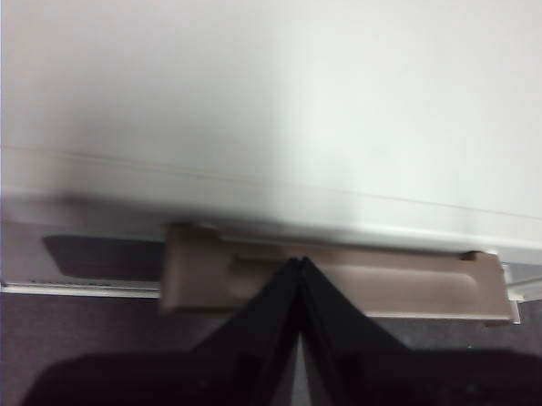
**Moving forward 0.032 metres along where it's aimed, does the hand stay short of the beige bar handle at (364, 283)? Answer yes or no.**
no

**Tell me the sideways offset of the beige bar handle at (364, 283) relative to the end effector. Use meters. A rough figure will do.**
right: 0.02 metres

